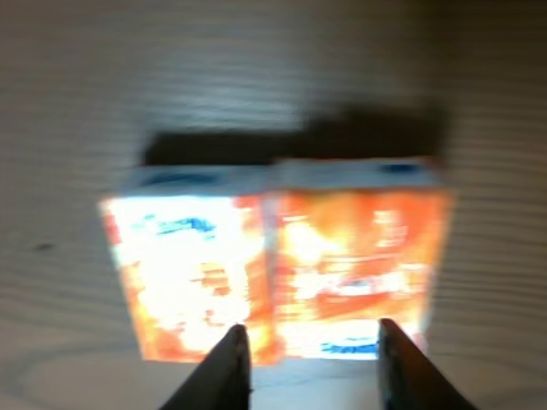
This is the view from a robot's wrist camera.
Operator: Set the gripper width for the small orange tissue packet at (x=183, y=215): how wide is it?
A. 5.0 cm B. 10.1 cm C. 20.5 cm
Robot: A
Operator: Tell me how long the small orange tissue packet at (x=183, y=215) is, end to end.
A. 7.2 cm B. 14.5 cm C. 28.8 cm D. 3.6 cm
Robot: A
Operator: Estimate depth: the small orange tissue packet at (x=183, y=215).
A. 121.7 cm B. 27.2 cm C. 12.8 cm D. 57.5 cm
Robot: C
